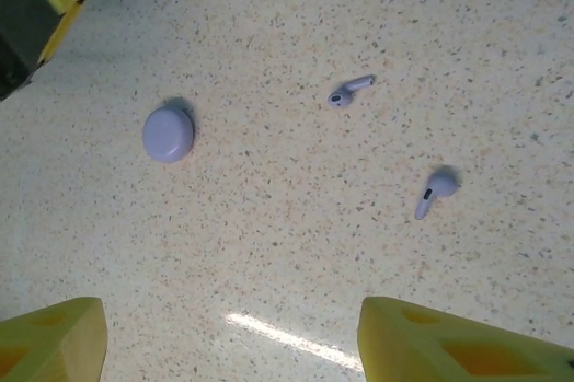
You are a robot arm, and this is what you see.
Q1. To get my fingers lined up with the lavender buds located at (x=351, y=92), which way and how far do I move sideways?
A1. 8.5 cm to the right

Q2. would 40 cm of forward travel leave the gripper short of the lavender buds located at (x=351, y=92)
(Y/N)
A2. N

